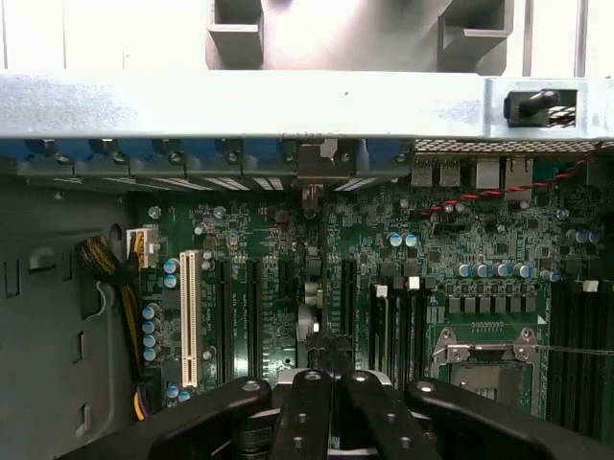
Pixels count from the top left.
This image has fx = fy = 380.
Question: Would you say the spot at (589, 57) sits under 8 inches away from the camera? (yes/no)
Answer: no

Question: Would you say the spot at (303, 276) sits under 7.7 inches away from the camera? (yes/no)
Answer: no

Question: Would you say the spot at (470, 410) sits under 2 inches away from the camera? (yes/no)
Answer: no

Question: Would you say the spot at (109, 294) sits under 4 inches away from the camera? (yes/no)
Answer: no

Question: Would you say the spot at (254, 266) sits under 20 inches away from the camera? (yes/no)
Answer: yes

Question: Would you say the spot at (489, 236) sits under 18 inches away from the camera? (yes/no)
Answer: yes

